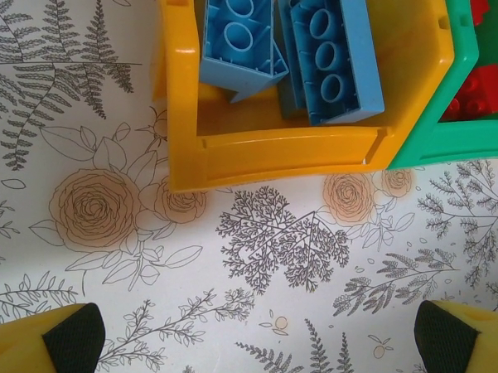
Aligning the claw with the green bin at column 449, row 141 in the gripper's frame takes 11.0 cm right and 2.2 cm up.
The distance from the camera to the green bin at column 449, row 141 is 18.3 cm.
